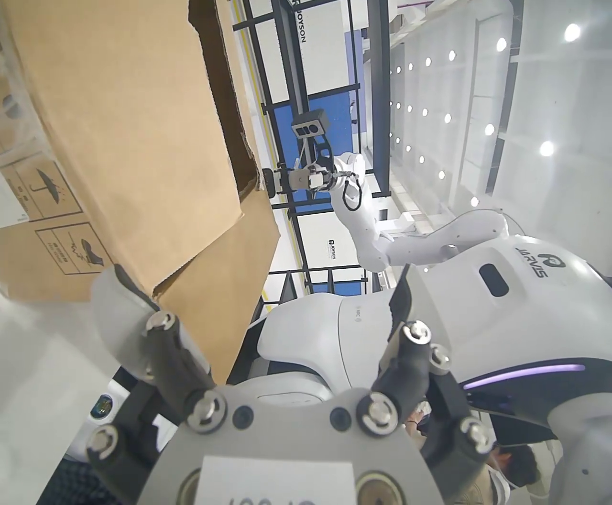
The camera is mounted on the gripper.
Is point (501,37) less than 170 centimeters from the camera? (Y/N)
N.
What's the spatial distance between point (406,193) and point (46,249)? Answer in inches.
It's about 251.1 inches.
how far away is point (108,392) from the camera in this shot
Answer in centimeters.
29.3 centimeters.
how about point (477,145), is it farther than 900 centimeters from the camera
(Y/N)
N.
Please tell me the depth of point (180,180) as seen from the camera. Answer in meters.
Maybe 0.171 meters.
